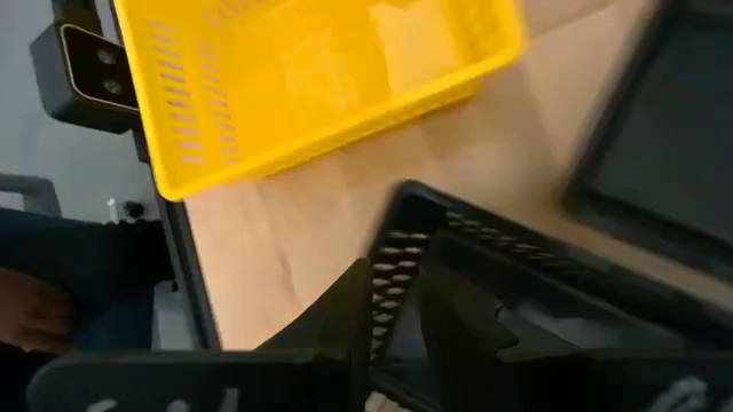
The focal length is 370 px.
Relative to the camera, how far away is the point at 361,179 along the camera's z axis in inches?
7.97

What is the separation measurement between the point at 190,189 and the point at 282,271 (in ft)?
0.255

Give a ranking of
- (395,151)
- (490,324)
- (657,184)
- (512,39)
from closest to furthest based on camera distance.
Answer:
(490,324)
(512,39)
(657,184)
(395,151)

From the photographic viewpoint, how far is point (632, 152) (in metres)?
0.156

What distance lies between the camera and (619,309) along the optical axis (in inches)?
6.21

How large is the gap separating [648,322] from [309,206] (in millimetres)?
169

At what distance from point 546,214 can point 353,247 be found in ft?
0.323

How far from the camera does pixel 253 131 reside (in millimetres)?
213

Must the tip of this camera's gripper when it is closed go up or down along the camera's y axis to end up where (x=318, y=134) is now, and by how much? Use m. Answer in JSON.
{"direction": "up", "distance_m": 0.049}

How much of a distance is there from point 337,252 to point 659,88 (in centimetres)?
16.7

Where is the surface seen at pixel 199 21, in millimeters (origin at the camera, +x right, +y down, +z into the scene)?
(-93, -107, 209)

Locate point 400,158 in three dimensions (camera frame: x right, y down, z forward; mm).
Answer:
(19, -26, 196)

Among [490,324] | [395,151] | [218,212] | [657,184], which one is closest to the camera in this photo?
[490,324]

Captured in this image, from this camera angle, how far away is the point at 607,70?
0.549ft

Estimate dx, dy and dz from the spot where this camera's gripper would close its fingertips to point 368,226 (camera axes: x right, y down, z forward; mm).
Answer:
(-8, -9, 92)

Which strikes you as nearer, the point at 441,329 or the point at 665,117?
the point at 441,329

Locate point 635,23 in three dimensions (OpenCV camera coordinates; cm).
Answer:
(12.2, -8.3, 16.4)

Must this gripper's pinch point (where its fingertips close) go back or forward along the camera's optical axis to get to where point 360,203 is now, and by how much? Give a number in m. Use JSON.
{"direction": "forward", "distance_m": 0.094}

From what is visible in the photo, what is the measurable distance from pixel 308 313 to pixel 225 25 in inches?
8.29

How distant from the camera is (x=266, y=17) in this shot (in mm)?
212

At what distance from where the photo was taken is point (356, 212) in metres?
0.204

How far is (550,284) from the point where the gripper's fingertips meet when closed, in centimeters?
9.6

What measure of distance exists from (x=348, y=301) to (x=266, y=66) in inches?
6.94

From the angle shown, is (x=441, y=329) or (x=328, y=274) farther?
(x=328, y=274)

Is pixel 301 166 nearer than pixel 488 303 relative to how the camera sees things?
No

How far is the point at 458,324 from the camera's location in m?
0.074

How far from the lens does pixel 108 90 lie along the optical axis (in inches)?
7.86
